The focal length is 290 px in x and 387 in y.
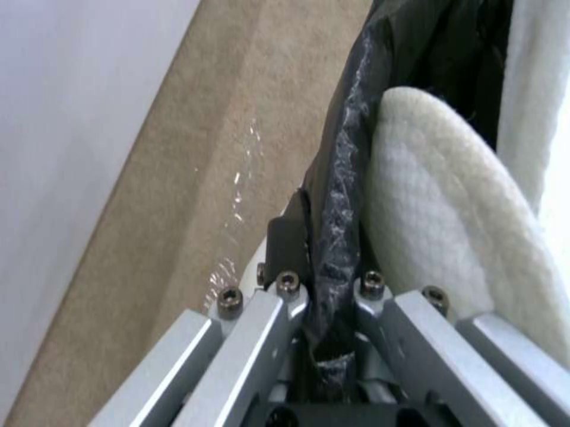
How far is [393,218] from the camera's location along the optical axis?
0.387ft

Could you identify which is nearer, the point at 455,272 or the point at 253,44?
the point at 455,272

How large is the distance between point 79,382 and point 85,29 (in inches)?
14.27

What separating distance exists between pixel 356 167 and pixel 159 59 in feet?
1.819

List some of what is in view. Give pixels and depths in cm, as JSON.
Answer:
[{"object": "black bag liner", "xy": [339, 238], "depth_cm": 10.0}]

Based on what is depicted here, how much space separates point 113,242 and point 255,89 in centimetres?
35.7

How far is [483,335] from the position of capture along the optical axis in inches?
2.94

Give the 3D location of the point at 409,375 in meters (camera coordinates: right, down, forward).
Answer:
(0.035, 0.034, 0.080)

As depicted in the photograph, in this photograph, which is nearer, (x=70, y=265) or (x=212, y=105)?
(x=70, y=265)

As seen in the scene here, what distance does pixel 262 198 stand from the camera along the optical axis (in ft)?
1.832

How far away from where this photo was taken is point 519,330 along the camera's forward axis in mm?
77

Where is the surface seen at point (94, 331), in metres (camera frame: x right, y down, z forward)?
(-0.286, 0.137, 0.440)

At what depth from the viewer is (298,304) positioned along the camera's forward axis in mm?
92

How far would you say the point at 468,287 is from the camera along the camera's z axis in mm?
92

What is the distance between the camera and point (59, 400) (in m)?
0.407

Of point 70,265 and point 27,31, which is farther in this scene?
point 70,265

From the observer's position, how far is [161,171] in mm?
539

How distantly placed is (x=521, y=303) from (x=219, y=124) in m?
0.570
